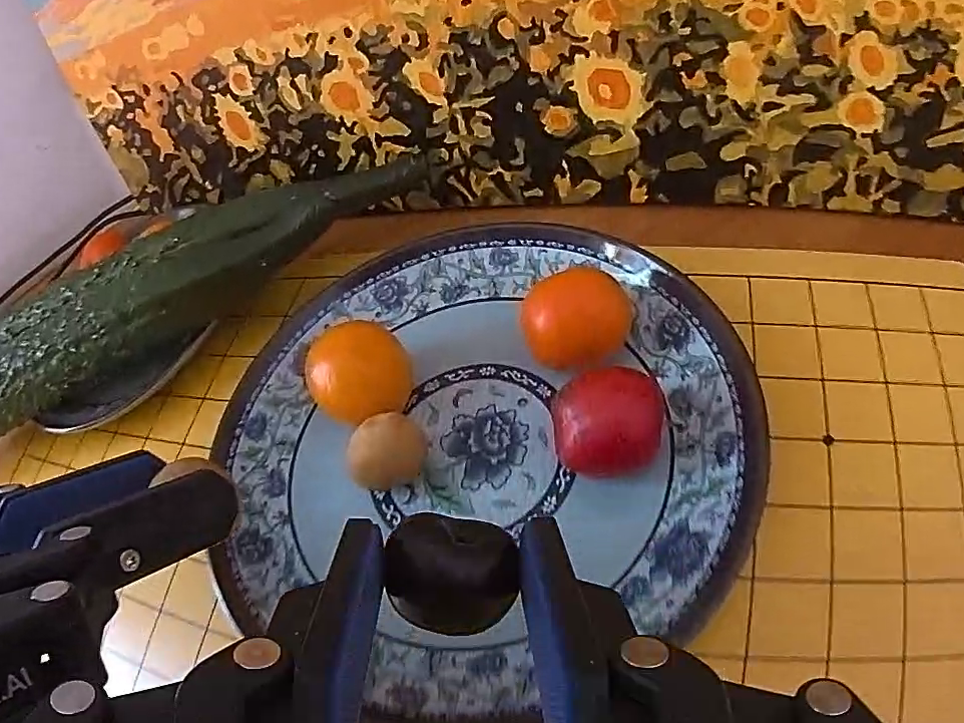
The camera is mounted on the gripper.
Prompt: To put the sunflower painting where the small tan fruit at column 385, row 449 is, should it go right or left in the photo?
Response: Left.

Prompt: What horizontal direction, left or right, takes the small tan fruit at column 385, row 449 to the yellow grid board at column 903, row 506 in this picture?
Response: Right.

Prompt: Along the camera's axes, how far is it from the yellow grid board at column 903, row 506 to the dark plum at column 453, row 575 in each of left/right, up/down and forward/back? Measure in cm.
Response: Left: 13.2cm; down: 0.0cm; back: 2.8cm.

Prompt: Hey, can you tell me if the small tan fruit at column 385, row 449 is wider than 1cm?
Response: Yep.

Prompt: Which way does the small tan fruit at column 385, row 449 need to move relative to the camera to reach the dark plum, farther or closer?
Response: Closer.

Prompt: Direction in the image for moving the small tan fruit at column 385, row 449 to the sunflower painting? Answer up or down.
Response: Up.

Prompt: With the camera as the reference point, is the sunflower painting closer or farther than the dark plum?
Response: Farther.

